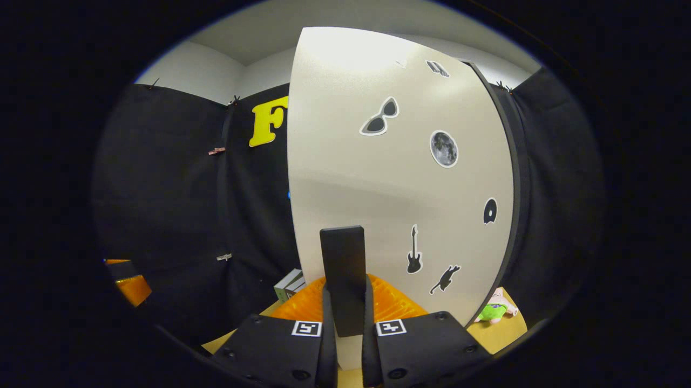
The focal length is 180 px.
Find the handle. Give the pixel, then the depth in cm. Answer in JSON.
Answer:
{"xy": [343, 280], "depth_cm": 12.7}

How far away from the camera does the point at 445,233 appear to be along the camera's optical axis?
170mm

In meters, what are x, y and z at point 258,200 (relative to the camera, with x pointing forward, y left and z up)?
(0.790, 0.442, -0.011)

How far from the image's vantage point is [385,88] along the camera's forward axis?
148mm

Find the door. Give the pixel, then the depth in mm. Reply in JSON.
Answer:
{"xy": [378, 178], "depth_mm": 158}

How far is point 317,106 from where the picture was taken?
0.148 meters

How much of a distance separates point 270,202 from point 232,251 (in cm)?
39.9

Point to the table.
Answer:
[502,331]

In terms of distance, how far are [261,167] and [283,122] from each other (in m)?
0.284

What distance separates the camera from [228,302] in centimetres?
66.9

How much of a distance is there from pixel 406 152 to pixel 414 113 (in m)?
0.051

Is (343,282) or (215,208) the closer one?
(343,282)

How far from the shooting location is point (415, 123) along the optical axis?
0.152 m

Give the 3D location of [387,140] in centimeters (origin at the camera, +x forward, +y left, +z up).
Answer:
(15.4, -4.0, 6.3)

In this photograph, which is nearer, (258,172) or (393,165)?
(393,165)

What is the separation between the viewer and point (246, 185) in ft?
2.548

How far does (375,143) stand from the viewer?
15.4 cm

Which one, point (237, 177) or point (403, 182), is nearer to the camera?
point (403, 182)

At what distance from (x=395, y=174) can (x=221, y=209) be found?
3.025 feet

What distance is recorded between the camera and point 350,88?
0.484 ft
